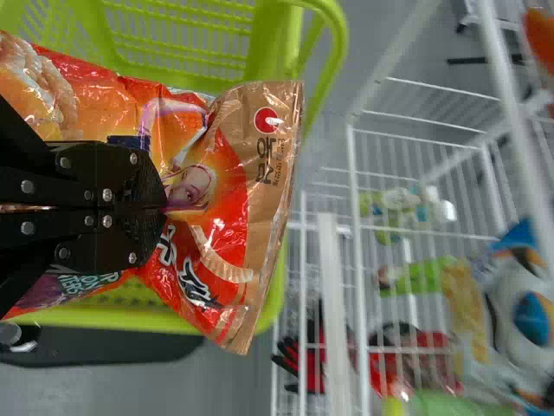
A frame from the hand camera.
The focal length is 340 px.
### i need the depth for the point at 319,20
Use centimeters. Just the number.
24.9

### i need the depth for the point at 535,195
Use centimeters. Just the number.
21.5

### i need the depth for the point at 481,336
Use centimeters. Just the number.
40.2

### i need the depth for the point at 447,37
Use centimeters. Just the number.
170.8

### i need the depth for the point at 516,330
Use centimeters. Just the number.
36.7

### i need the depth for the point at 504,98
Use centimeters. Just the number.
24.4

